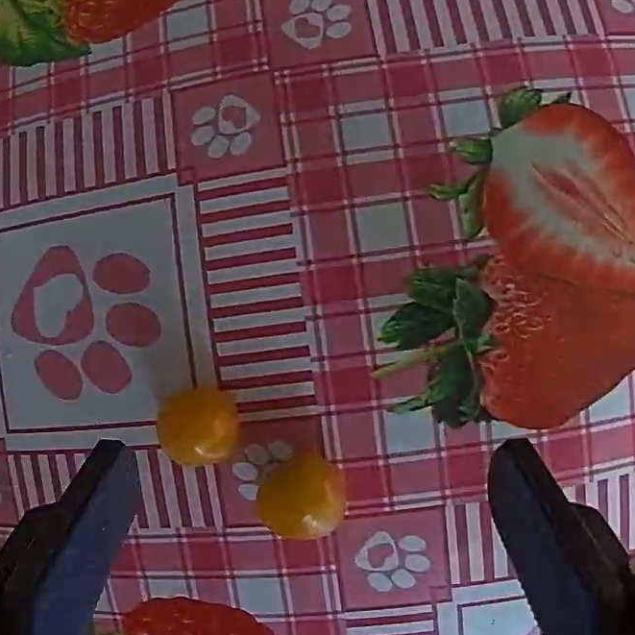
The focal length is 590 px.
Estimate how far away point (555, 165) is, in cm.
14.6
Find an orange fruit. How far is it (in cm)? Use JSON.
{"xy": [302, 498], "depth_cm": 13.4}
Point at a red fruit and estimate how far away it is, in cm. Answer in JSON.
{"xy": [568, 203], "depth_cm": 14.5}
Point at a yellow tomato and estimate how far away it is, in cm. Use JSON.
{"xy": [194, 424], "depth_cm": 14.0}
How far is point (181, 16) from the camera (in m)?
0.162
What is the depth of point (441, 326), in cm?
14.9
